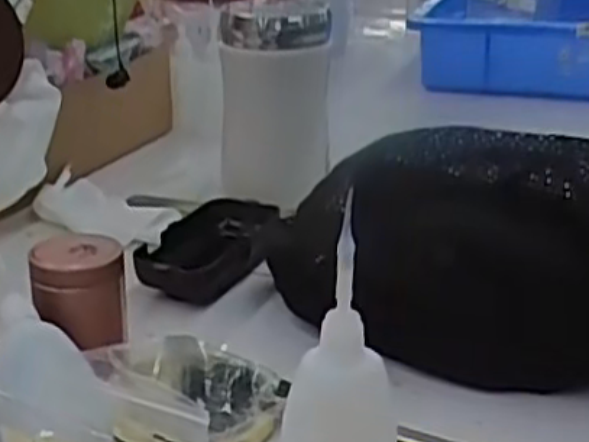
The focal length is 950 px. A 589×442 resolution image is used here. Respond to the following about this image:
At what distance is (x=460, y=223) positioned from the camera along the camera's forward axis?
1.553ft

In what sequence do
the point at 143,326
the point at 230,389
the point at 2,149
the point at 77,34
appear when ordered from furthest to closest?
the point at 77,34 > the point at 2,149 > the point at 143,326 > the point at 230,389

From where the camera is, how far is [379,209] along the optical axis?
0.481 metres

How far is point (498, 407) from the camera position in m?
0.452

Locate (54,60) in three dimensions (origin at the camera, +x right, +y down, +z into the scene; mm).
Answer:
(-173, -116, 670)

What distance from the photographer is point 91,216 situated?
2.106 ft

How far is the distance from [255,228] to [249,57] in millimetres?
112

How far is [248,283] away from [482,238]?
157 millimetres

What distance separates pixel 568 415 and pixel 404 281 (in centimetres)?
9.5

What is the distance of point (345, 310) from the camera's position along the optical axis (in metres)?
0.353

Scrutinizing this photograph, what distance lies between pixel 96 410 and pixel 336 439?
3.84 inches

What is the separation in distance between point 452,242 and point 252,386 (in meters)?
0.123

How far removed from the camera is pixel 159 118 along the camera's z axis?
34.05 inches

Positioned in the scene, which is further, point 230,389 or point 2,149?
point 2,149

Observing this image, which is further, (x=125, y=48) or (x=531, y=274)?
(x=125, y=48)

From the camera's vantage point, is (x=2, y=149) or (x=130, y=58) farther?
(x=130, y=58)

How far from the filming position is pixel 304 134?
0.680m

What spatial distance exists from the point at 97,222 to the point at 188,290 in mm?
140

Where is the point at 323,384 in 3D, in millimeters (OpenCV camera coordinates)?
(11, 61, 355)

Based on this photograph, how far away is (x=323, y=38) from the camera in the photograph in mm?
633

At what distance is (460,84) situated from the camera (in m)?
0.983

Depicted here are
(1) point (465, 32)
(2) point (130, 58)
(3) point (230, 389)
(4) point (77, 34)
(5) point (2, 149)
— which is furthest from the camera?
(1) point (465, 32)

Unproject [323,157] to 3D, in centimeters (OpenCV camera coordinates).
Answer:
(2.1, -4.7, 69.7)
